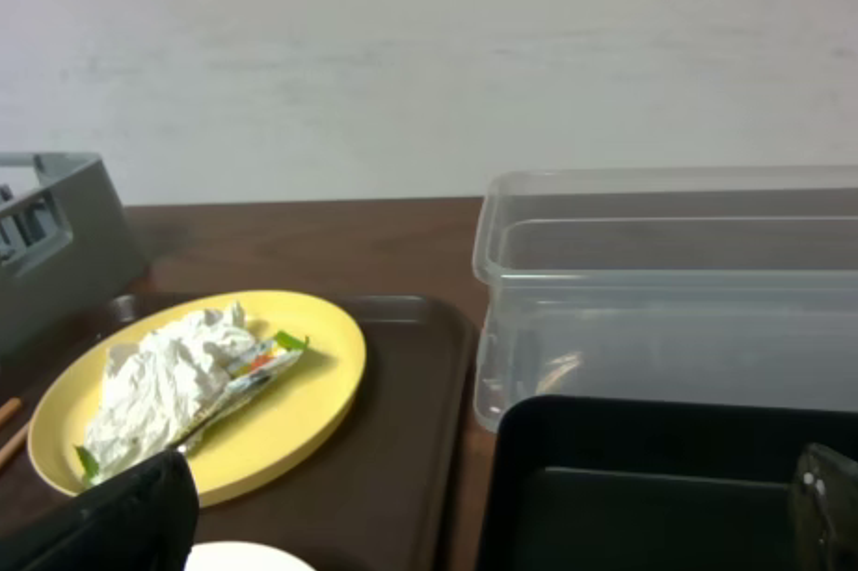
> Measure the gap from the fingertips to the black tray at (641, 527). Roughly is fine. Write numbers in words.
twenty-one centimetres
> Measure the gap from the fingertips to the plate at (265, 439). Roughly is fine. Write numbers in words.
twenty-seven centimetres
